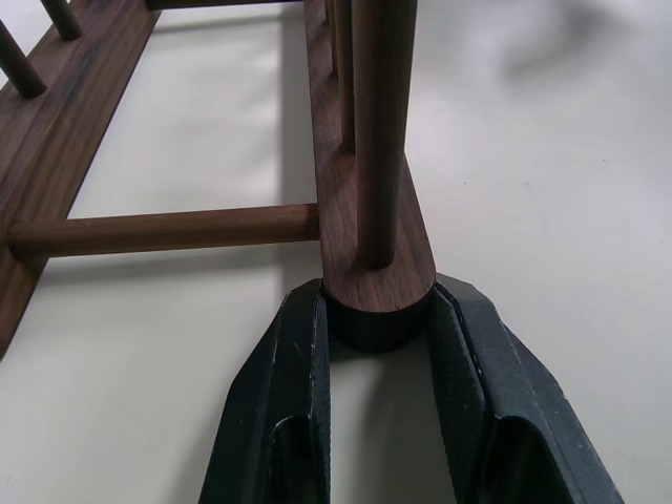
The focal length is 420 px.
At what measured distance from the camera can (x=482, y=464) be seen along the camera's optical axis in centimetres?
6.3

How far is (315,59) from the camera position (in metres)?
0.147

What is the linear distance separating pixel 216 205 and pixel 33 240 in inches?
1.89

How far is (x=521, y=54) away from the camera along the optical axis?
0.164 meters

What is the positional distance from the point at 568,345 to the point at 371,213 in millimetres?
55

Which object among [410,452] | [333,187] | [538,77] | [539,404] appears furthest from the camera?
[538,77]

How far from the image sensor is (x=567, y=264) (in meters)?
0.105

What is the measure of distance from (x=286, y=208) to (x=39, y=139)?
0.082 metres

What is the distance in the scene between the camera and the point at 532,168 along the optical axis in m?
0.125

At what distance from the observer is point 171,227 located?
10.6 cm

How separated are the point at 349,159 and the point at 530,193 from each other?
5.5 centimetres

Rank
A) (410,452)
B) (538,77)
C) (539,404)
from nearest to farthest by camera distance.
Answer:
(539,404), (410,452), (538,77)

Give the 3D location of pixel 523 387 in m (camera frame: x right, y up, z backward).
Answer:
(0.028, -0.020, -0.062)

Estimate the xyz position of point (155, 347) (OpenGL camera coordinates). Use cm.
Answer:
(-4.3, -2.2, -9.9)

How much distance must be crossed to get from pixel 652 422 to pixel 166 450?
9.8cm

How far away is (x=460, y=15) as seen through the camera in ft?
0.609

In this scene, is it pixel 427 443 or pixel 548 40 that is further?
pixel 548 40

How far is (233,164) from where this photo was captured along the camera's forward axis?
137 millimetres

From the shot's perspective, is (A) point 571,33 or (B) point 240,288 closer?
(B) point 240,288

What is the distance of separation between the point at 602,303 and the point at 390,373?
0.177 feet

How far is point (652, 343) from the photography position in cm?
9.1

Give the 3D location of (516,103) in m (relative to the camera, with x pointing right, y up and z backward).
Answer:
(0.063, 0.053, -0.145)
